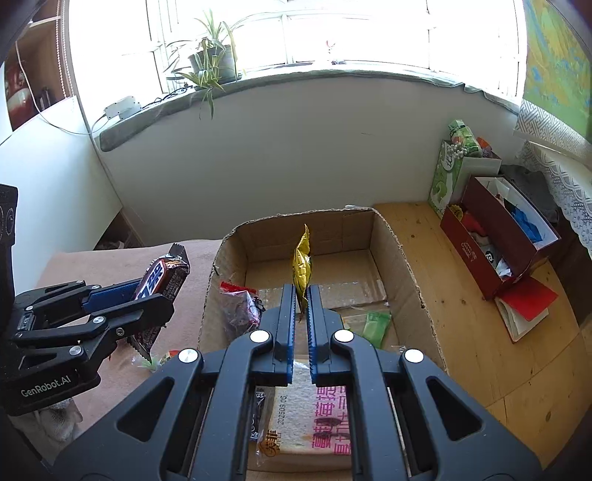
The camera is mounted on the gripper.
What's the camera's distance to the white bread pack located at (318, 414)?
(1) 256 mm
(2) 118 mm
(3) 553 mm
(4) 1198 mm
2
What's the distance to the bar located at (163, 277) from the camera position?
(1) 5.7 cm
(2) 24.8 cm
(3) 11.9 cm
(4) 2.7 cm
3
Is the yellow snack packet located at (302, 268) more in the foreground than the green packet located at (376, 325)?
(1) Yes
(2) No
1
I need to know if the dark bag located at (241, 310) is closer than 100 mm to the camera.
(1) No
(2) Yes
1
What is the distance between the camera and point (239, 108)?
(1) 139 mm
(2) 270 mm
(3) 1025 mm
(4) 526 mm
4
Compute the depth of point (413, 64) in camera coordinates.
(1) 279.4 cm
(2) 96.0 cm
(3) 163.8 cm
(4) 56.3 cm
2
